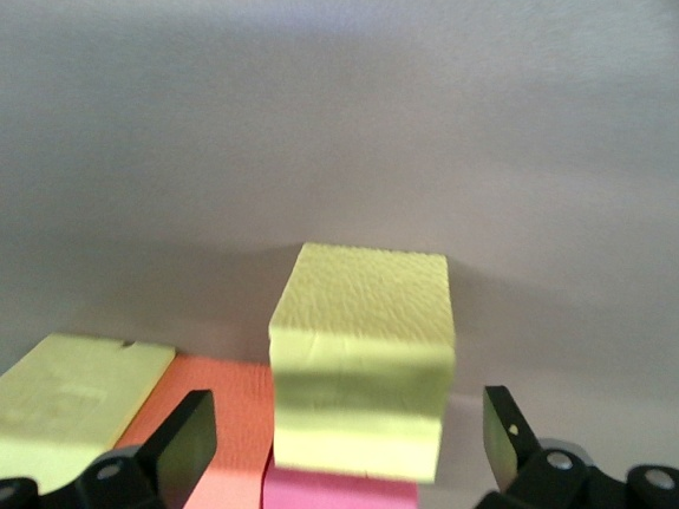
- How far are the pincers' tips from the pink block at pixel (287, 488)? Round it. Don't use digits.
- two inches
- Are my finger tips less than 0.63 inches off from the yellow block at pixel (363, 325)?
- no
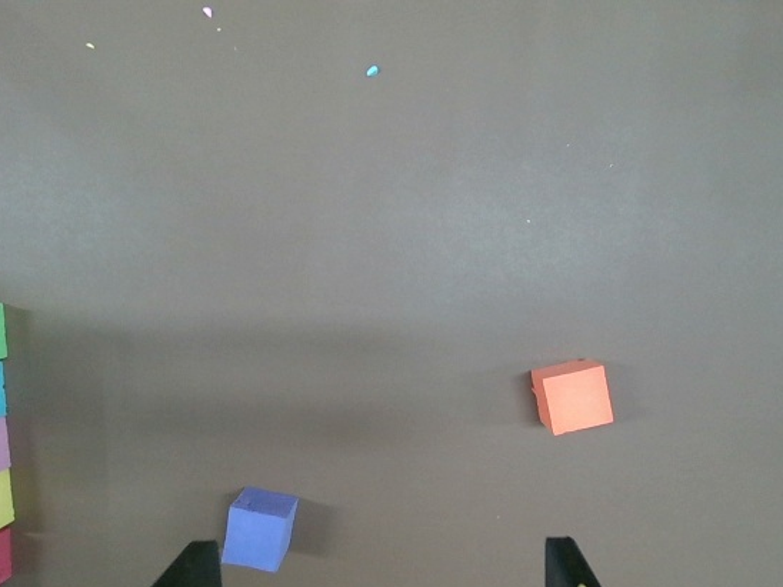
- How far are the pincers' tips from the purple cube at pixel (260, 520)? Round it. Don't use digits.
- seventeen inches
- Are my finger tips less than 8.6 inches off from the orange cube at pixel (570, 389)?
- no
